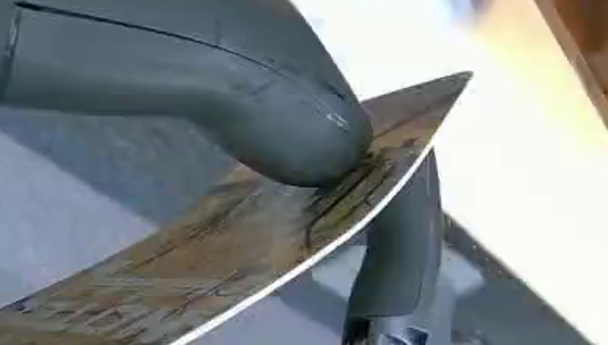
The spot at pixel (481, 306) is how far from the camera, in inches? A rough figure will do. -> ~65 in
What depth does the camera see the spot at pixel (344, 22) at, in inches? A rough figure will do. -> ~9 in
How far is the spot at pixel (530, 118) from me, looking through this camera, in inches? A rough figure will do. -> ~11 in
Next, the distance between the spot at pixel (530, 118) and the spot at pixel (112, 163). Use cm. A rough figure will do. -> ~129 cm
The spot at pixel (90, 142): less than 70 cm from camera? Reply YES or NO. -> NO
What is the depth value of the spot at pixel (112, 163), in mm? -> ~1462 mm
